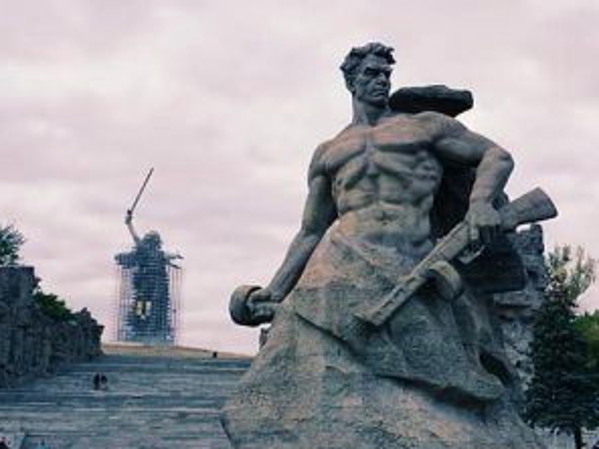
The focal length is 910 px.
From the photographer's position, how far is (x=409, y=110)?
11825 mm

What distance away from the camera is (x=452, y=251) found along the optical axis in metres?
10.1

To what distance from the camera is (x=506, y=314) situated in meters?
43.8

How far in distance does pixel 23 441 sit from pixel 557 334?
2037cm

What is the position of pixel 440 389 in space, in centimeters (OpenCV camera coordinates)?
(157, 184, 998)

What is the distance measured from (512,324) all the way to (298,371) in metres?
36.6

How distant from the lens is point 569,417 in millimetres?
33976

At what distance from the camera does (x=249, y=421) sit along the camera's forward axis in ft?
33.6

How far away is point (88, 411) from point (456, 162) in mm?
31586

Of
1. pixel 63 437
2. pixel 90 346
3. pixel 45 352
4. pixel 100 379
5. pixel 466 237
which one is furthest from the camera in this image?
pixel 90 346

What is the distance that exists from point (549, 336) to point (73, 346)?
38205 mm

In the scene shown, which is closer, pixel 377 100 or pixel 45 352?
pixel 377 100

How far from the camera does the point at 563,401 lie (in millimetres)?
34232

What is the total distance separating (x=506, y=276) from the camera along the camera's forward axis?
11139mm

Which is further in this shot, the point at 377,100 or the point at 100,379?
the point at 100,379

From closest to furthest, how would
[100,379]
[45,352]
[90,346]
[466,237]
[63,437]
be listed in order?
[466,237] < [63,437] < [100,379] < [45,352] < [90,346]

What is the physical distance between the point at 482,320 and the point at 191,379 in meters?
40.7

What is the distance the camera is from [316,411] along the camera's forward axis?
32.3 ft

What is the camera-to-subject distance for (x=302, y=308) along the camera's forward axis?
10423 millimetres

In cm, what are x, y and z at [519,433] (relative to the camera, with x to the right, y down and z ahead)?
(265, 253, 1070)

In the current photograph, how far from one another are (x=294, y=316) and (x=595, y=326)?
56.6 metres

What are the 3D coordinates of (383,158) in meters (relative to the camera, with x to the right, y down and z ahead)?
(1.00, -0.77, 10.70)

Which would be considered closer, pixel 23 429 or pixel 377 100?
pixel 377 100
